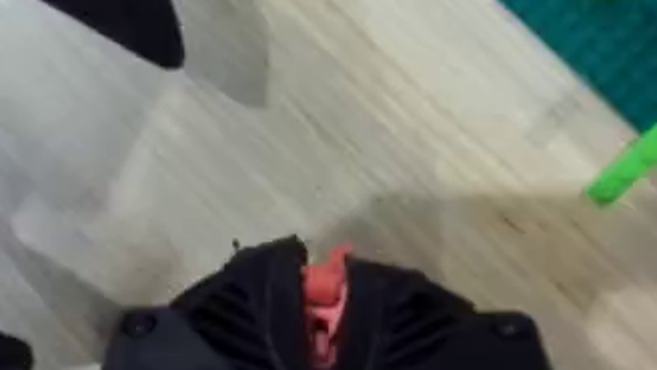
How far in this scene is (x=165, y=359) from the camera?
137mm

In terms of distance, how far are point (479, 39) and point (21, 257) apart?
0.200 meters

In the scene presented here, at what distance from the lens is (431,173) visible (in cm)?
27.5

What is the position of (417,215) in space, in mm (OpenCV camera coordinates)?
(33, 11, 275)

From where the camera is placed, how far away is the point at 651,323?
259 mm

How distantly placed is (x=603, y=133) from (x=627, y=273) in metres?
0.051

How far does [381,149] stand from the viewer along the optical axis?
0.915 feet

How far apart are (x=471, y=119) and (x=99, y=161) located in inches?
5.80

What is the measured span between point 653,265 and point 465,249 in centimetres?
6.6

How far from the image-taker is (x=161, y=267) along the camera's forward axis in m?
0.286

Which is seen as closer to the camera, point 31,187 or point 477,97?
point 477,97

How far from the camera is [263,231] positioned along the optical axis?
0.926 feet

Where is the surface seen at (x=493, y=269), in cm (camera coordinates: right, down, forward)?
(6.1, 3.1, 26.9)

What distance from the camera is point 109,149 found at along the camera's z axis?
29.4cm

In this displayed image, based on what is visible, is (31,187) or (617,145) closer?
(617,145)

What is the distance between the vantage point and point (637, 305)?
26.1 cm

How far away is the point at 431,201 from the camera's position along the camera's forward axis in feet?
0.900

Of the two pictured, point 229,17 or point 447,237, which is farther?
point 229,17

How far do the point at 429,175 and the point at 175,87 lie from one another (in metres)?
0.106

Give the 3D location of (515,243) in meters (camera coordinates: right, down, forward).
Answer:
(0.069, 0.021, 0.269)

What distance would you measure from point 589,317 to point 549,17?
0.110m
